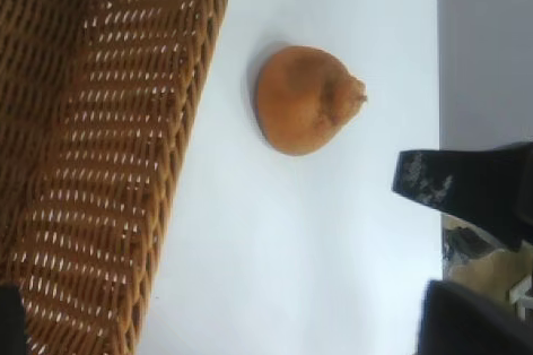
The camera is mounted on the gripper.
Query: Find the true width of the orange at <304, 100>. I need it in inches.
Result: 3.3 in.
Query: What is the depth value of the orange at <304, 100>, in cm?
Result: 43.7 cm.
